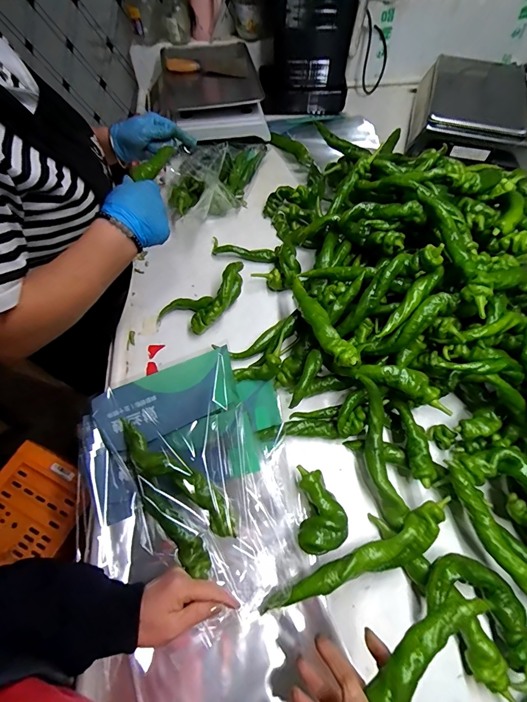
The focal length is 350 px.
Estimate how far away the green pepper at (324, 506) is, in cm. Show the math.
Opposite edges: (318, 470), (318, 555)
Physical span: about 12.2 cm
Span in the image = 555 - 470 = 85 px
Distance from the camera = focal length * physical span / span in the image = 350 * 12.2 / 85 = 50.2 cm
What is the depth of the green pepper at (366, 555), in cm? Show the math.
Opposite edges: (259, 613), (447, 501)
Physical span: about 28.0 cm
Span in the image = sqrt((447 - 259)^2 + (613 - 501)^2) = 219 px
Distance from the camera = focal length * physical span / span in the image = 350 * 28.0 / 219 = 44.7 cm
